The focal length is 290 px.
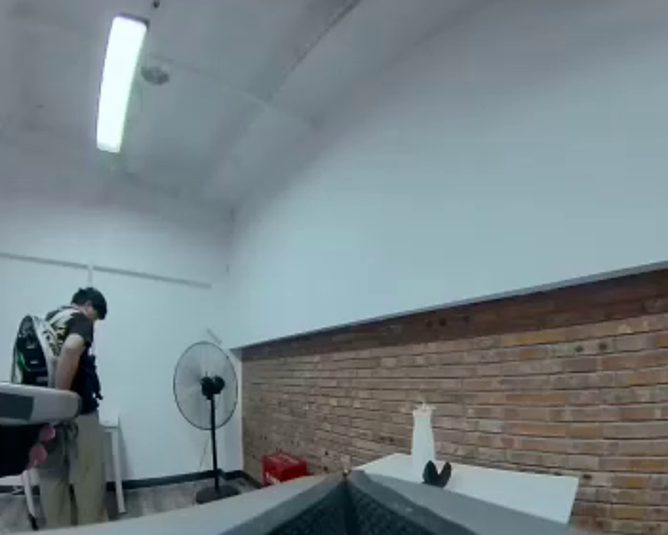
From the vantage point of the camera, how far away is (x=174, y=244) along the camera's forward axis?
2.97m

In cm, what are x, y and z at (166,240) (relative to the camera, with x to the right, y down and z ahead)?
(-179.0, -34.0, 293.0)

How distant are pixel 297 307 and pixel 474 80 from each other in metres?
1.69

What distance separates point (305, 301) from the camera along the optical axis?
1.92 m

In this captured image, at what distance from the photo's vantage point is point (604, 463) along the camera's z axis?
1.920ft

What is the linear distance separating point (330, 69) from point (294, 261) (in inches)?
55.31

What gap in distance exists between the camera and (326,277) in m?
1.80

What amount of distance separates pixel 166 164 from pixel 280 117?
1355 millimetres

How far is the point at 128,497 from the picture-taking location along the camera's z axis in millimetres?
1700

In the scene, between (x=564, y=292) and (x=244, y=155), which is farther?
(x=244, y=155)

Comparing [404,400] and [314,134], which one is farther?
[314,134]

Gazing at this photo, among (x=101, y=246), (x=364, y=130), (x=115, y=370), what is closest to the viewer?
(x=364, y=130)

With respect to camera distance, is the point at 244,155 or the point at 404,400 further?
the point at 244,155

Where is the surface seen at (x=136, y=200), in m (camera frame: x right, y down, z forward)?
(-2.112, -0.791, 2.842)

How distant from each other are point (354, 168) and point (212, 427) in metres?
2.36

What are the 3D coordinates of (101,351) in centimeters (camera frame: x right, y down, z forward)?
(-217.2, 66.9, 220.5)

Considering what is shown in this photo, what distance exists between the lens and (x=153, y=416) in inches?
89.06

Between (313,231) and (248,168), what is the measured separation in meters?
1.36

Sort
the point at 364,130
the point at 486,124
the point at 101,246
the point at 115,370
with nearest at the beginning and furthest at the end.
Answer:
the point at 486,124 → the point at 364,130 → the point at 115,370 → the point at 101,246

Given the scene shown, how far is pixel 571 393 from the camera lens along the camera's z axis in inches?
30.02

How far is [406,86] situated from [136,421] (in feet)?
11.18

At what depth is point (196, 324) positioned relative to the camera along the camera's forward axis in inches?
112.13

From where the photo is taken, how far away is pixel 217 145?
2.61 metres
